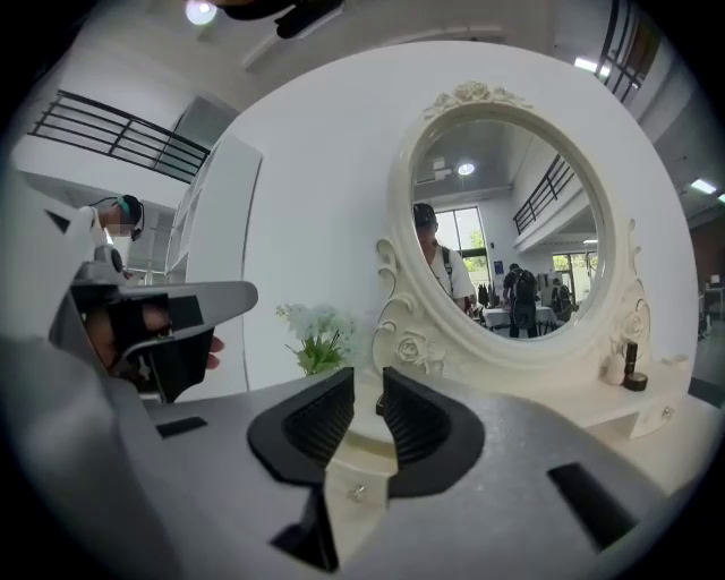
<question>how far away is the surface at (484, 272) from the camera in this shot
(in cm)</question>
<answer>30.0 cm</answer>
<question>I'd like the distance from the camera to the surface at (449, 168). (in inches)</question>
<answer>13.1 in</answer>
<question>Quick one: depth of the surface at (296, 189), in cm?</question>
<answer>55.5 cm</answer>
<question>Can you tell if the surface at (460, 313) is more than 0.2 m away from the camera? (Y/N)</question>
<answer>Y</answer>
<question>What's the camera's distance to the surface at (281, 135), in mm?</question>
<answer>695 mm</answer>
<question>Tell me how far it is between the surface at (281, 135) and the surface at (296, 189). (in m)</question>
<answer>0.526 m</answer>
